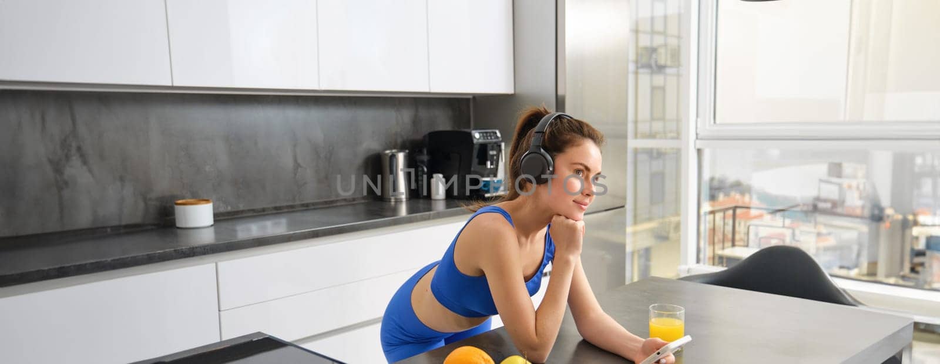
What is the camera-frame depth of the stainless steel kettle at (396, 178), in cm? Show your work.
Edges: (395, 149), (395, 201)
Real size across the line of sight ≈ 25.0 cm
Size in the image = 201 − 149 = 52 px
Focal length ≈ 660 px
Depth = focal length × real size / size in the image = 660 × 25.0 / 52 = 317.3 cm
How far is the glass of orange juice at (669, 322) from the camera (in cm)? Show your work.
Edges: (667, 303), (667, 342)
Real size across the line of sight ≈ 7.4 cm
Size in the image = 342 − 303 = 39 px
Depth = focal length × real size / size in the image = 660 × 7.4 / 39 = 125.2 cm
